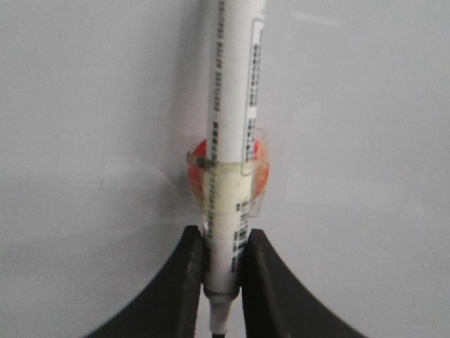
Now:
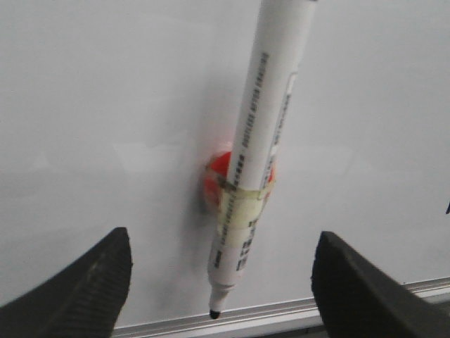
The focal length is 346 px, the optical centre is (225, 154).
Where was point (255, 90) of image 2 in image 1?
moved
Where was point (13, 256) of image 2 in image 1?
[104, 281]
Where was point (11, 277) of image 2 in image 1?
[100, 299]
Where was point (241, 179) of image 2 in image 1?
moved
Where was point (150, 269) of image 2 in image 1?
hidden
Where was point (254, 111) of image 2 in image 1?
moved
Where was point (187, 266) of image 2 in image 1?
hidden
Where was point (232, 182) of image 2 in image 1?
moved
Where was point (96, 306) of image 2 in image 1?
on the gripper
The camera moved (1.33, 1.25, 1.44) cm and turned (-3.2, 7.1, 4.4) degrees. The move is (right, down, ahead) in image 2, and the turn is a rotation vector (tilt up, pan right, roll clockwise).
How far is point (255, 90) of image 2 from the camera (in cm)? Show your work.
Match in image 1: it moved, so can't triangulate
Depth by eye ≈ 10.0 cm
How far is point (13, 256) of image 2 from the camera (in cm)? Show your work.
Match in image 1: (104, 281)
Lens distortion: small
With the camera's turn undone = (104, 281) rotated by (3.2, -7.1, -4.4) degrees = (66, 276)
Disparity in x = 66 − 13 = 53 px
Pixels from centre = 66 − 225 = -159 px
Depth = (focal length × move right − pixels from centre × move ahead) ÷ disparity = (346 × 1.33 − (-159) × 1.44) ÷ 53 = (460.18 − (-228.96)) ÷ 53 = 689.14 ÷ 53 = 13.0 cm
